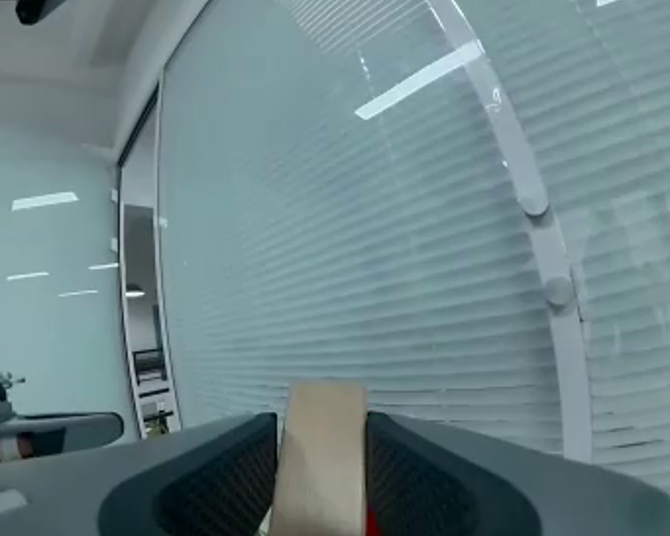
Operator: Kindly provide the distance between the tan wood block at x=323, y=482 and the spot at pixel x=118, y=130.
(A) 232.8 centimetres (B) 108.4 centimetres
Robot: (A) 232.8 centimetres
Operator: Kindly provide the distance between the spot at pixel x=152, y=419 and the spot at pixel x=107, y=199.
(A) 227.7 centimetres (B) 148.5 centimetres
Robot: (B) 148.5 centimetres
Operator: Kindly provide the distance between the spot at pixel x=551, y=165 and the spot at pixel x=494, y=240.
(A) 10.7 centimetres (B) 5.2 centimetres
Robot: (A) 10.7 centimetres
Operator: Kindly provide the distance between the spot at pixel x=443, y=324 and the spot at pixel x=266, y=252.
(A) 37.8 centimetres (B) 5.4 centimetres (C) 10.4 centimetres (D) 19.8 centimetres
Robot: (A) 37.8 centimetres
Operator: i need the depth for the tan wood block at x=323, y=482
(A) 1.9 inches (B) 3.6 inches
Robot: (B) 3.6 inches
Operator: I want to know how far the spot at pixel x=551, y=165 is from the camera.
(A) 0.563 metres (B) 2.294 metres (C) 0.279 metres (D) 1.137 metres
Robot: (C) 0.279 metres
